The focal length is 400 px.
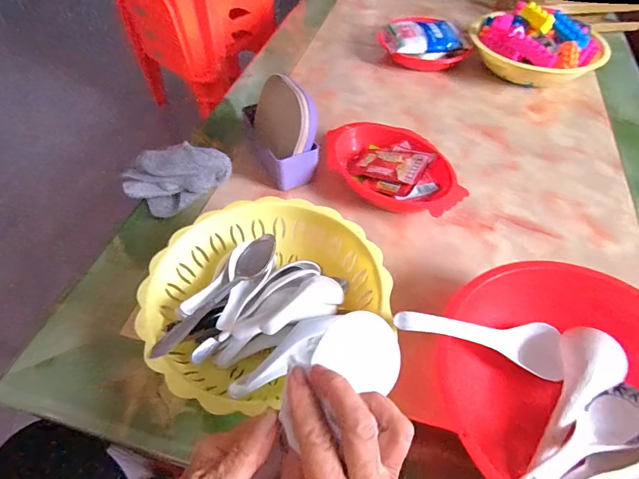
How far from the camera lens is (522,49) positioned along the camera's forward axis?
2.360 ft

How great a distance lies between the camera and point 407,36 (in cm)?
79.6

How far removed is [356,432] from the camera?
22.5 cm

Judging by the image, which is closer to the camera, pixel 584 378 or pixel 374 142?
pixel 584 378

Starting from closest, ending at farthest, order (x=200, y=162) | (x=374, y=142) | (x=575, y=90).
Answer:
(x=200, y=162), (x=374, y=142), (x=575, y=90)

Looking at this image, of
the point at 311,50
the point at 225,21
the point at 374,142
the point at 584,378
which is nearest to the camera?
the point at 584,378

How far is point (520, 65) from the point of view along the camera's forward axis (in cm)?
73.2

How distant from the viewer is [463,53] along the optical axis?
79.2cm

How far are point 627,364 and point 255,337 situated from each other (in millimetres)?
373

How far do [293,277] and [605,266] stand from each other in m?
0.384

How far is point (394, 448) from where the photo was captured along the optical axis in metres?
0.242

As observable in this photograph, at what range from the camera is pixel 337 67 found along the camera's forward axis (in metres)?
0.819

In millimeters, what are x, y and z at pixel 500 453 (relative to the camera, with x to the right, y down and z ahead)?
(157, 186, 346)

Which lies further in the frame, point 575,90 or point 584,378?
point 575,90

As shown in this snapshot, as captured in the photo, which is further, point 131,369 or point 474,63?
point 474,63

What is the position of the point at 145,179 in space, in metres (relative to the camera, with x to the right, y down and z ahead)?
(-0.242, -0.084, 0.554)

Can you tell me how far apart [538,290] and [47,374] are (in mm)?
519

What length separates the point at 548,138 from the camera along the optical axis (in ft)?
2.182

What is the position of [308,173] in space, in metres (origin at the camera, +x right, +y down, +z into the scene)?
(-0.015, -0.097, 0.583)

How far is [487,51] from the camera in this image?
2.502 ft

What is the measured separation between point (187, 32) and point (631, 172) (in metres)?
1.109

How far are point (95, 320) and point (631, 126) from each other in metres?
0.877

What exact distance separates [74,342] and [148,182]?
0.741ft
